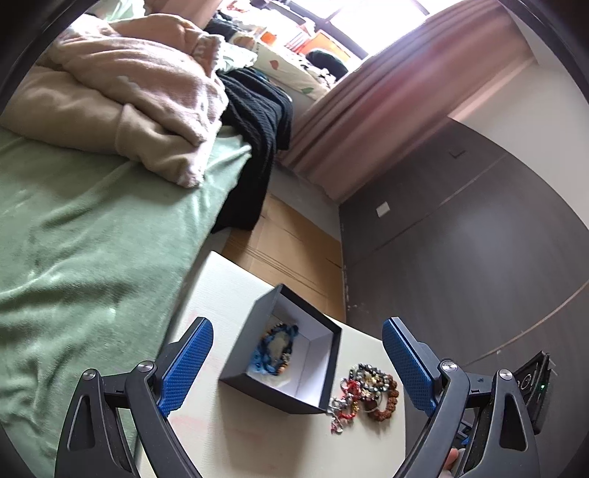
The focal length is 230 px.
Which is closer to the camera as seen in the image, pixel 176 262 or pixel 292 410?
pixel 292 410

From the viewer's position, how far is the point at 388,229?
1181mm

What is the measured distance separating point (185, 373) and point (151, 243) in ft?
0.645

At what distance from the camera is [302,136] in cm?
130.5

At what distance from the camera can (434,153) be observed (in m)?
1.110

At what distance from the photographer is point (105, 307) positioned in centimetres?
15.4

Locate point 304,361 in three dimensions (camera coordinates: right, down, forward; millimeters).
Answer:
(11, 140, 275)

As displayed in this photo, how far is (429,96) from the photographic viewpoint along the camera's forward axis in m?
0.993

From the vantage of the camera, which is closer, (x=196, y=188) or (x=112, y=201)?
(x=112, y=201)

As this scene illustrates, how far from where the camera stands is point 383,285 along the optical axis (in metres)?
1.019

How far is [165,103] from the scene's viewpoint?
0.755ft

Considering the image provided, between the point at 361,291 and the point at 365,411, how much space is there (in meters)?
0.862

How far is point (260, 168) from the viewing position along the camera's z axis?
23.62 inches

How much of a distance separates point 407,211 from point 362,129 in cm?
61.0

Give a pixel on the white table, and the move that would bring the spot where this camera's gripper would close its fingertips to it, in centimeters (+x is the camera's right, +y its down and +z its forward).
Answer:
(235, 441), offset (-6.1, 15.1, 3.3)

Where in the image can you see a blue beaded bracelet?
[274,350]

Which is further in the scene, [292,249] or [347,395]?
[292,249]

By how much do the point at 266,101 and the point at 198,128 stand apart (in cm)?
59.7

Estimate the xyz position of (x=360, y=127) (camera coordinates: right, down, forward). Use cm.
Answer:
(41.2, -81.9, 124.4)
